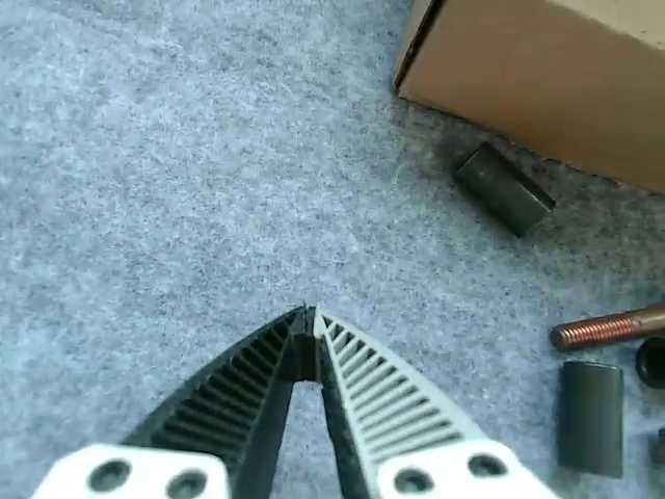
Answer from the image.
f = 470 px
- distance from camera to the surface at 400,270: 16.3cm
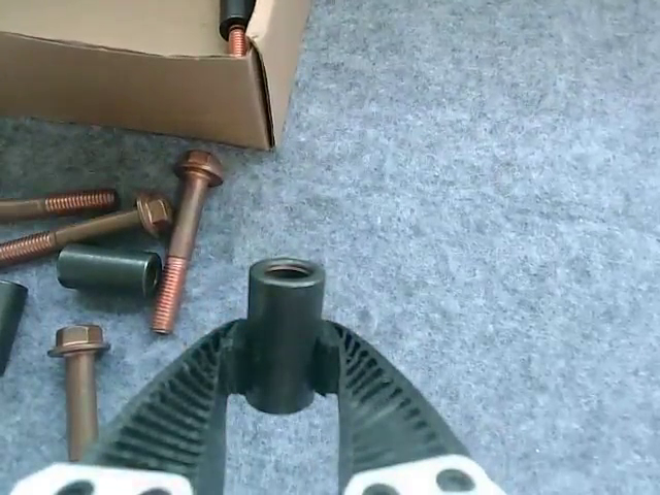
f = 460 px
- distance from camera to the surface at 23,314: 18.9cm
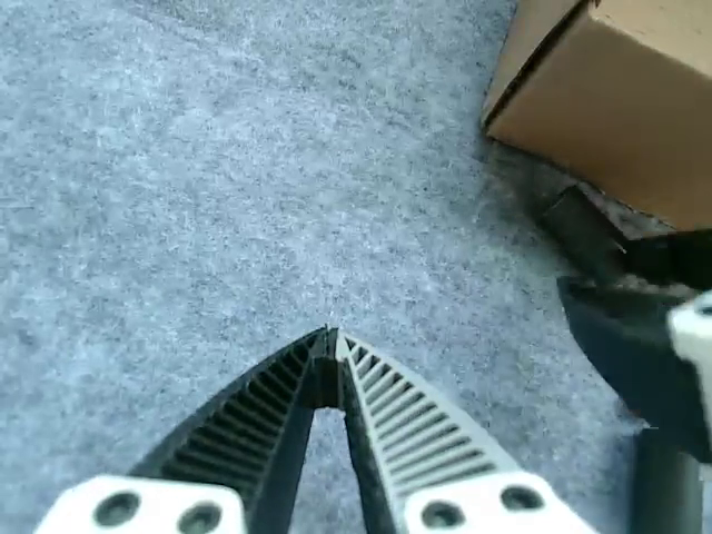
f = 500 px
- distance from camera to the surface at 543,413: 16.0cm
